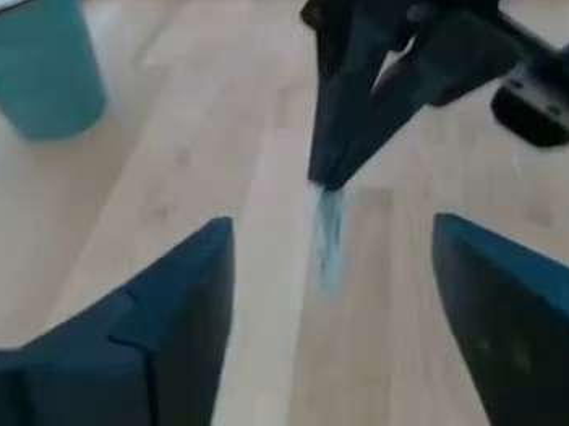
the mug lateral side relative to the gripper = left
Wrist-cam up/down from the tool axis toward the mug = up
